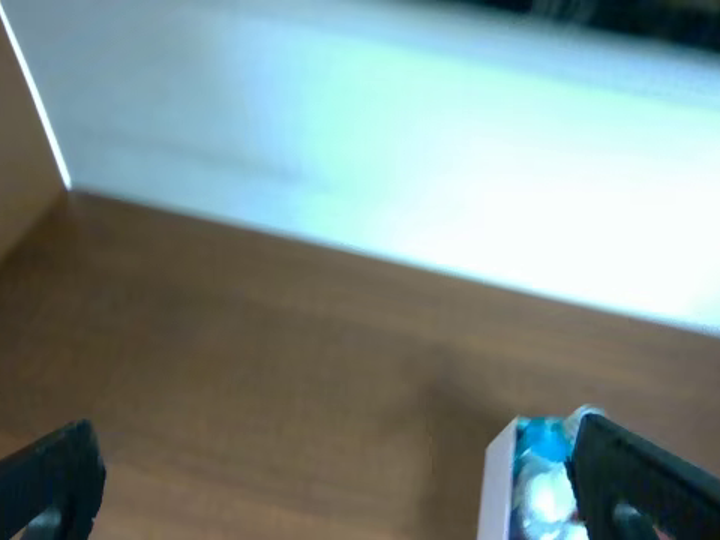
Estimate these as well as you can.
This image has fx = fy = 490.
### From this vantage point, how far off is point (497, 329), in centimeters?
77.3 centimeters

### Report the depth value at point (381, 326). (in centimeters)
74.3 centimeters

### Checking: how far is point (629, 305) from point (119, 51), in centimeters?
87.4 centimeters

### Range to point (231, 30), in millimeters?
604 millimeters

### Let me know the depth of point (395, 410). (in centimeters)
65.5 centimeters

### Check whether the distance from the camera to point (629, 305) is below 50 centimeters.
nope

